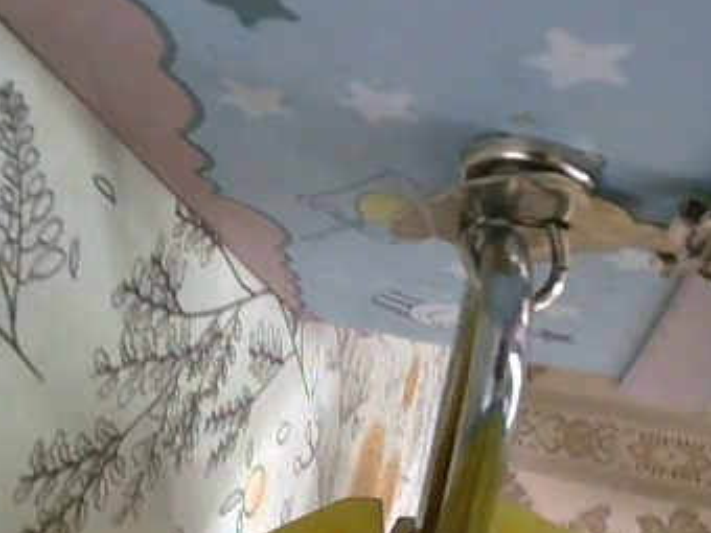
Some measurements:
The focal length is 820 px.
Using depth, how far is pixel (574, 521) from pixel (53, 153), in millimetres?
593 millimeters
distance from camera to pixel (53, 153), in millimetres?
77 millimeters
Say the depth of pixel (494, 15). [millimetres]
50 millimeters
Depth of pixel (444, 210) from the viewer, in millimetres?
70 millimeters
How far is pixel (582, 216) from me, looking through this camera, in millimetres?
69 millimeters
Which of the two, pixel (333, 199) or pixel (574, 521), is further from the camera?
pixel (574, 521)
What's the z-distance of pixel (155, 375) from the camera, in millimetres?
104 millimeters
